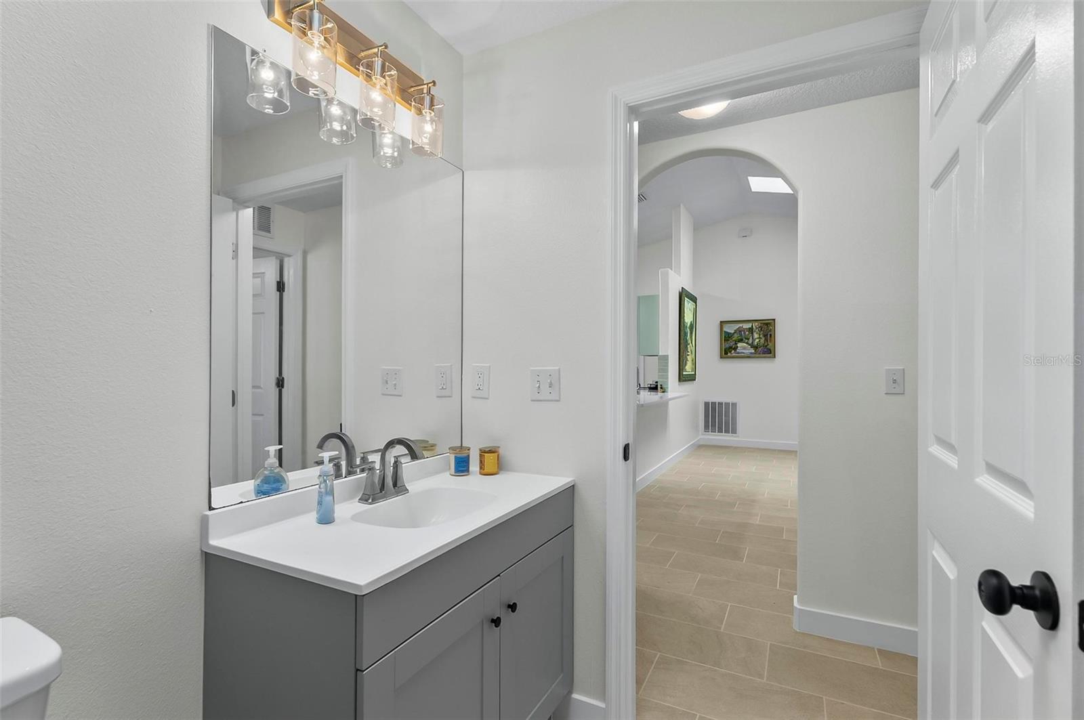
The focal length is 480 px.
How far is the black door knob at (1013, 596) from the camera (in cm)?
61.3
